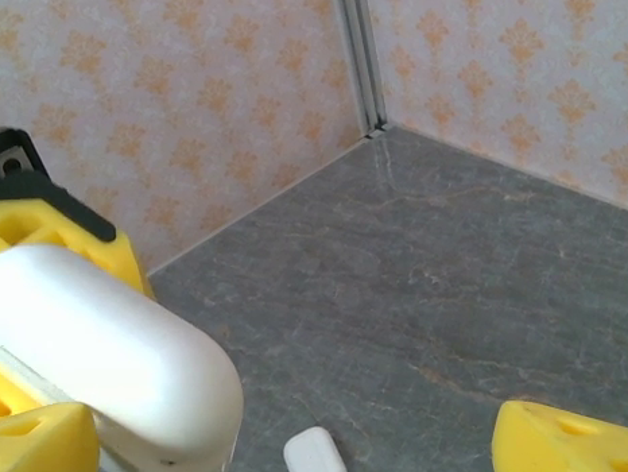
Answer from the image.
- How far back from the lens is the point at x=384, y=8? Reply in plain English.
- About 79.2 cm.
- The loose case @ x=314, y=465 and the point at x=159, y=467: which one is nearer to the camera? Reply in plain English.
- The point at x=159, y=467 is closer.
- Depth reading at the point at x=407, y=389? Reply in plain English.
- Maybe 49.4 cm.
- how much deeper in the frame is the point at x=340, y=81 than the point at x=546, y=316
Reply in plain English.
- Something like 36.5 cm.
